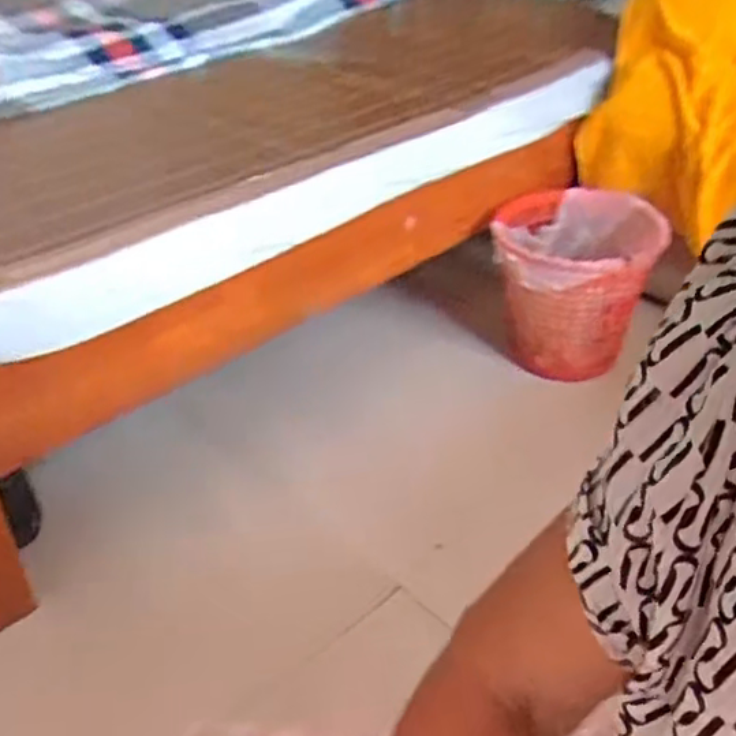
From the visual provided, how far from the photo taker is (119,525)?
1.327 metres

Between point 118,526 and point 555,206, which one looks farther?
point 555,206

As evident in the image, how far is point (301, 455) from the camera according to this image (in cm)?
145.2

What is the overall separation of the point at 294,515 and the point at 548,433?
481 mm

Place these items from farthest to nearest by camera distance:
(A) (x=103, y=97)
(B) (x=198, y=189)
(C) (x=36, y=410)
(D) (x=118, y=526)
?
1. (A) (x=103, y=97)
2. (D) (x=118, y=526)
3. (B) (x=198, y=189)
4. (C) (x=36, y=410)

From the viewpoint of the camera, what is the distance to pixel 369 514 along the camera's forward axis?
1.448 metres

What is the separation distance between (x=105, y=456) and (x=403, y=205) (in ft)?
2.067

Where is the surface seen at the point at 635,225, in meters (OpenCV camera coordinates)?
(0.464, -0.246, 1.425)

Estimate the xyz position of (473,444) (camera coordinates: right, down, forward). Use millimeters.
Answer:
(192, 139, 1496)

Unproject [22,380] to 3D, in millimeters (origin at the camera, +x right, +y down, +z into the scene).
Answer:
(-394, 14, 936)

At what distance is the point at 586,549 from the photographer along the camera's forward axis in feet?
0.998

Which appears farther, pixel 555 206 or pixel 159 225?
pixel 555 206

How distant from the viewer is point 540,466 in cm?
148.3

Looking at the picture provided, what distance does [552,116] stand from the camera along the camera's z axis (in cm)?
160.5

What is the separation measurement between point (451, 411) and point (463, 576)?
294mm

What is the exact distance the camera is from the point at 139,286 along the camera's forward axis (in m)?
1.077

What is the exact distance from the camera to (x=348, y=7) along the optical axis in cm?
224.4

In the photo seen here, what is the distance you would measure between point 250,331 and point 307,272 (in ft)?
0.401

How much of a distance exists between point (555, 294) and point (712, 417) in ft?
3.789

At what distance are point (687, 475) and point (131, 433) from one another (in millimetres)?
1191

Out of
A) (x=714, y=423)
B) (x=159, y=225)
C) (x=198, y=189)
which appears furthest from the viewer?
(x=198, y=189)

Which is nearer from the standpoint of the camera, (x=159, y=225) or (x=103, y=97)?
(x=159, y=225)

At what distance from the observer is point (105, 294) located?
1.048 meters
